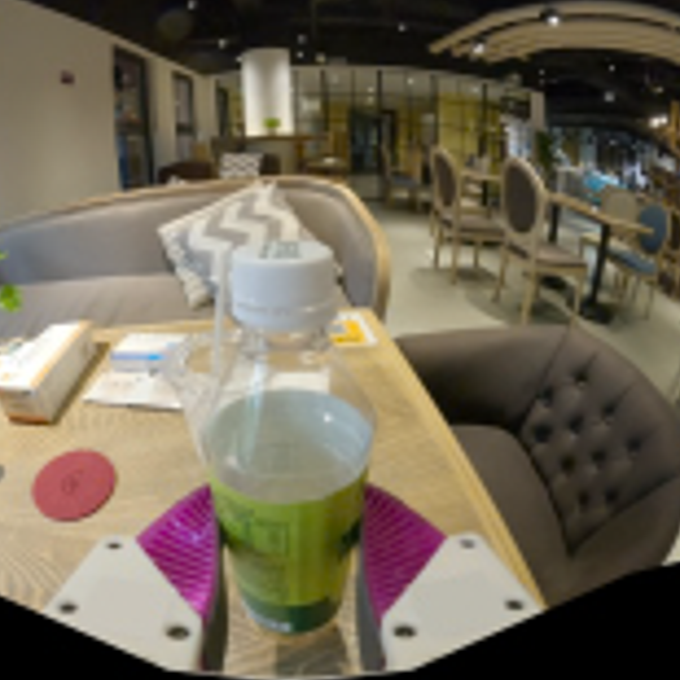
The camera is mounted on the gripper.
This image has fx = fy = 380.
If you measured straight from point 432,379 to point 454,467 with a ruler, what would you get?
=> Approx. 0.40 m.
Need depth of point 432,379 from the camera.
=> Approx. 0.72 m.
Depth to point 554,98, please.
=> Approx. 4.62 m.
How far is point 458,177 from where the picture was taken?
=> Approx. 2.43 m.
